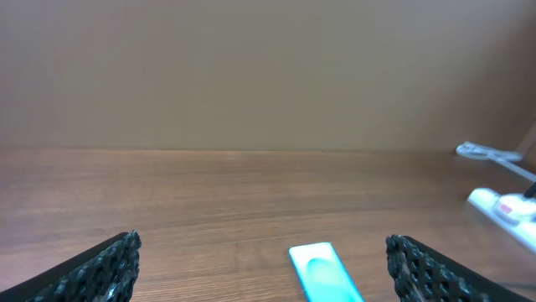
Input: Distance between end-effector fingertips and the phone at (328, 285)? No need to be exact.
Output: The gap from the gripper tips to the phone at (328, 285) is around 30 centimeters.
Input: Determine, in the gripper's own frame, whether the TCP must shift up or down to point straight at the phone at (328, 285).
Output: To aim directly at the phone at (328, 285), the end effector must shift, in its own frame, down.
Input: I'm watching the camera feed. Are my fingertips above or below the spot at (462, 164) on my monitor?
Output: The fingertips appear below the spot at (462, 164) in the image.
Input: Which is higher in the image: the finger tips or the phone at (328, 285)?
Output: The finger tips are higher in the image.
